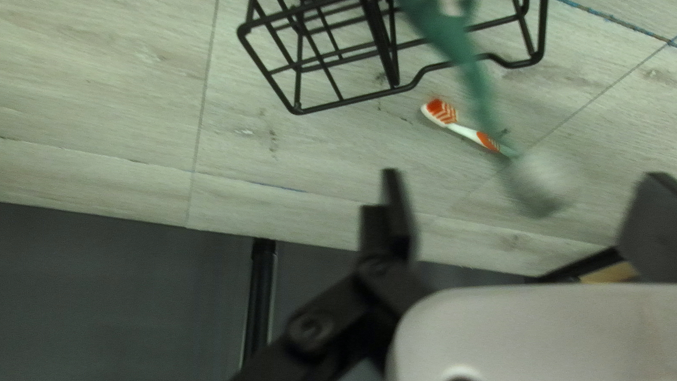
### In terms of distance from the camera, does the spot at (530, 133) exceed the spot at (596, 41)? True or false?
True

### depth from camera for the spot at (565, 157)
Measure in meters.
Around 0.437 meters

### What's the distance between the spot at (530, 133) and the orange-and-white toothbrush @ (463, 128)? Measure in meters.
Around 0.066 meters

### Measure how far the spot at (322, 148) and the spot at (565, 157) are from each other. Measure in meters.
Around 0.246 meters

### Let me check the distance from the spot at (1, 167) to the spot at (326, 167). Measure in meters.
Around 0.346 meters

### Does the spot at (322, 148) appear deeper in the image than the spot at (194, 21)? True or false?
True

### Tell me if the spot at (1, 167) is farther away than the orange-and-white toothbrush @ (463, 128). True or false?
True

